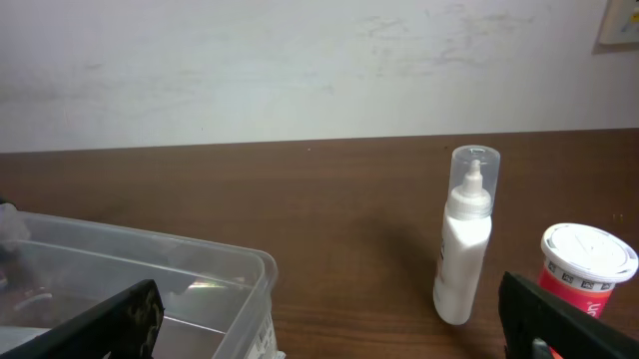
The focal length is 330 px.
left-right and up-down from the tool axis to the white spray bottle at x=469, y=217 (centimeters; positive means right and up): +10, -4
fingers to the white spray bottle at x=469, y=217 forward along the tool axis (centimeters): 12
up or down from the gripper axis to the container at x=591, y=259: down
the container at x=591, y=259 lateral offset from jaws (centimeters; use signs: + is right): +15
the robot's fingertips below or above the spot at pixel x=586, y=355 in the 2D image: above
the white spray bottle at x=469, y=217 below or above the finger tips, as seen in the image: above
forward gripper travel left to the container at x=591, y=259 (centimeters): 7
